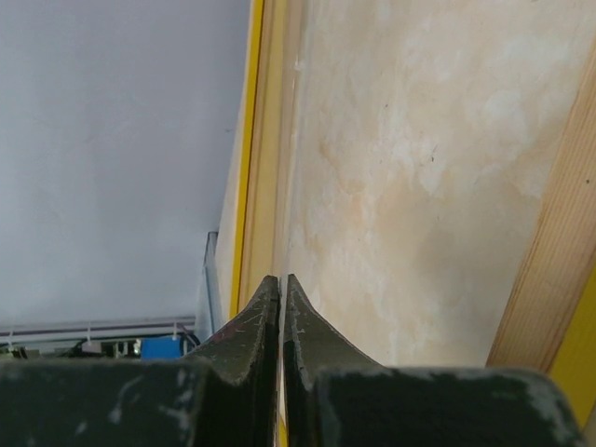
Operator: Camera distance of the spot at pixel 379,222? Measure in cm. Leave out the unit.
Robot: 18.4
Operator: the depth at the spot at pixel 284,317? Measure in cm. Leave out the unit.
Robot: 10.3
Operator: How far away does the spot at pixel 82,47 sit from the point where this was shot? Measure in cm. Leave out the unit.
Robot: 44.6
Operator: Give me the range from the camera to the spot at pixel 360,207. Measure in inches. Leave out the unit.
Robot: 7.9
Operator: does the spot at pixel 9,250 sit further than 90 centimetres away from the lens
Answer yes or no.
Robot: no
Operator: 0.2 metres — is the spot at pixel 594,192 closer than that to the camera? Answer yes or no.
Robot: yes
